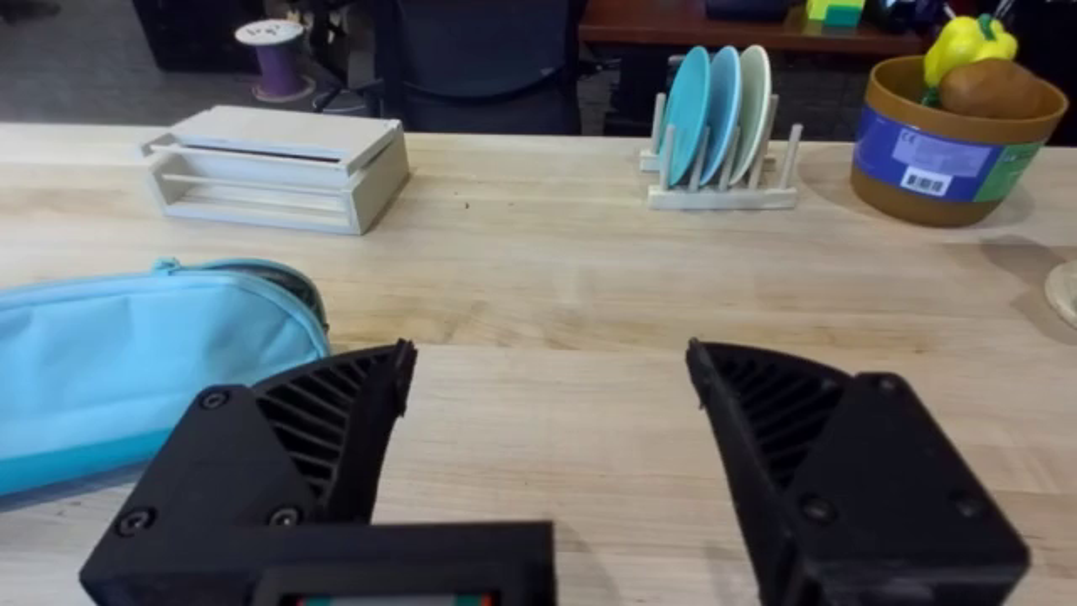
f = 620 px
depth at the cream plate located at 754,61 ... 465 millimeters
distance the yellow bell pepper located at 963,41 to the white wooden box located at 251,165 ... 579 millimeters
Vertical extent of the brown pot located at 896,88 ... 96 millimeters
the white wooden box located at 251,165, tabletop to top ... 50 millimeters
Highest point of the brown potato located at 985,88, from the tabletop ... 116 millimeters
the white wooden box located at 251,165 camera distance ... 501 millimeters
